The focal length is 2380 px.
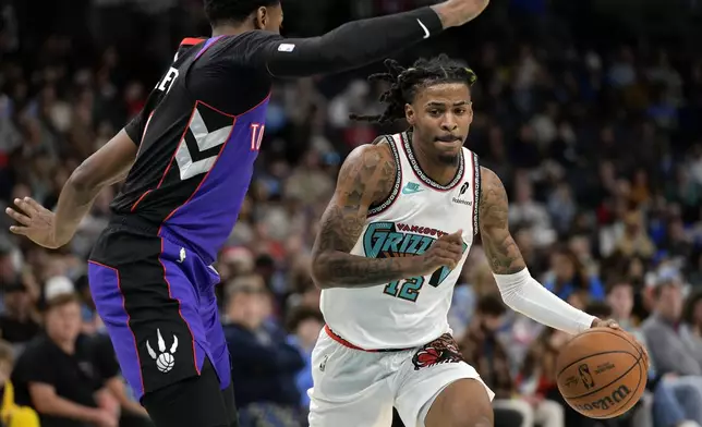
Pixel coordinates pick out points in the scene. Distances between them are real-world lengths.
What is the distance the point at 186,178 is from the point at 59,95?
71.7 ft

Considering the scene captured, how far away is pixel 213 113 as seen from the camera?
938 centimetres

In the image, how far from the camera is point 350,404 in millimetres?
11695

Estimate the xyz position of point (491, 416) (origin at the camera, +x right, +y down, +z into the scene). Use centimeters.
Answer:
(64, 93, 1084)

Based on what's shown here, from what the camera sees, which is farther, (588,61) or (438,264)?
(588,61)

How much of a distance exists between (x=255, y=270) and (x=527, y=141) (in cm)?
1248

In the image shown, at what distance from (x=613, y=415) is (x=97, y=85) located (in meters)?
21.6

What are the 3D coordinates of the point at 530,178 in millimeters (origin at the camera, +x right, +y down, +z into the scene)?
(2697, -533, 35781)

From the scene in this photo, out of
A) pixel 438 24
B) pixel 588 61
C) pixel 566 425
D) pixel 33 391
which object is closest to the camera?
pixel 438 24

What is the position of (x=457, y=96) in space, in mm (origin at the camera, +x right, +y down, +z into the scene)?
(508, -560, 11375)

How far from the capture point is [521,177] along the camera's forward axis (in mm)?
34281

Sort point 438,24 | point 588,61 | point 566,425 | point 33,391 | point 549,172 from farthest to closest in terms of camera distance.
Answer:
point 588,61 → point 549,172 → point 566,425 → point 33,391 → point 438,24

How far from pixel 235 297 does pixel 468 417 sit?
7.43m

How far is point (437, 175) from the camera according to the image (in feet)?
37.9

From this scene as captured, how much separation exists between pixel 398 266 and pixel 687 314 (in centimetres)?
1322

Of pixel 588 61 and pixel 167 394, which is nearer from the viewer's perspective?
pixel 167 394

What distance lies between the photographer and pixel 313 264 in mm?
10703

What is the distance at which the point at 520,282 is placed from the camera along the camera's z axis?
12102 millimetres

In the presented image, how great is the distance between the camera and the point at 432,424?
11.1m

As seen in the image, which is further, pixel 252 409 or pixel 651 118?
pixel 651 118

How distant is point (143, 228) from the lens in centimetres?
955

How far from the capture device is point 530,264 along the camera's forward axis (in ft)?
90.7

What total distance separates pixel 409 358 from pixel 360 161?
105cm
